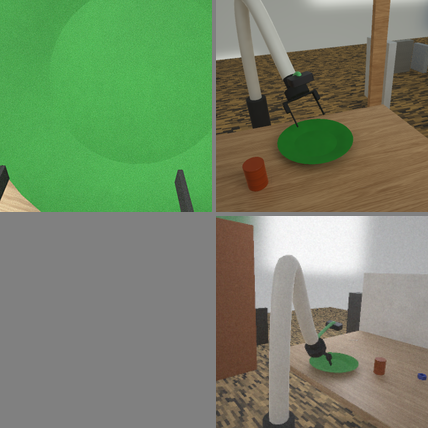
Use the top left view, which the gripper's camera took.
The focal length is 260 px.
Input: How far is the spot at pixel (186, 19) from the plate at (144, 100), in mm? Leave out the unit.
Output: 68
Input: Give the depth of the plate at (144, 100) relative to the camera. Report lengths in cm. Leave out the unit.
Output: 18.7
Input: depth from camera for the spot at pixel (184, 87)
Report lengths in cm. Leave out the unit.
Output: 18.2
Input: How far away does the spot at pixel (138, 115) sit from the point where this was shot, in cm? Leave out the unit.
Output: 18.7
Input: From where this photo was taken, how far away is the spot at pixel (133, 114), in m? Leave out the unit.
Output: 0.187
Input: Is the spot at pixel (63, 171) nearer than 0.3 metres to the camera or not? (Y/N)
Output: Y
